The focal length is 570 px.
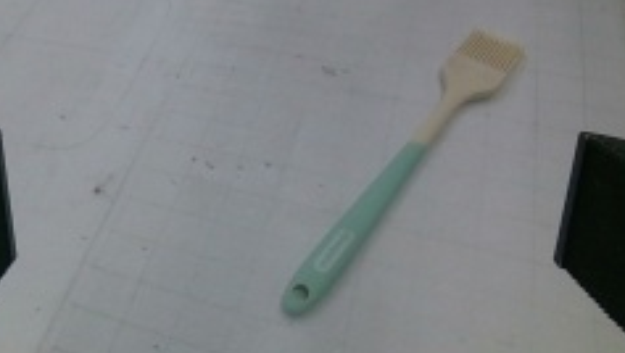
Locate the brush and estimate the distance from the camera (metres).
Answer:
(399,183), 0.290 metres

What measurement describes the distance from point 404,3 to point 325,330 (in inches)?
8.49

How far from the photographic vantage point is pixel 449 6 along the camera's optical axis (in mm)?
365

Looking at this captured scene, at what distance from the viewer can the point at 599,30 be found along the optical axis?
1.164 feet

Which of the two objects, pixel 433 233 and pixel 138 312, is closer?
pixel 138 312

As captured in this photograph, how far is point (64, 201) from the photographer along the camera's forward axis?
0.282 meters

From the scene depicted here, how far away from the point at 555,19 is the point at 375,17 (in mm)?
105

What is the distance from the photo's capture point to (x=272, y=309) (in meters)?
0.256

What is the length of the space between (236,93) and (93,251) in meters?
0.118

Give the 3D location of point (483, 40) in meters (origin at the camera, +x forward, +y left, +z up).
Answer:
(0.343, -0.098, 0.079)

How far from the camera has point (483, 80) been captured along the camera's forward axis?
0.323m

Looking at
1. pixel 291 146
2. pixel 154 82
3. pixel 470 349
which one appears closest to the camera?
pixel 470 349

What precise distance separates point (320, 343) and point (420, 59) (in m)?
0.175

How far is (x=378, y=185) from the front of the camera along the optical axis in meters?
0.288

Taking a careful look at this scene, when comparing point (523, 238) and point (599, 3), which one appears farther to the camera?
point (599, 3)

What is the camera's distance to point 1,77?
1.074ft

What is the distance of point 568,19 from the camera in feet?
1.179

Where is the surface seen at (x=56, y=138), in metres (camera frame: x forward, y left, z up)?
(0.303, 0.143, 0.021)
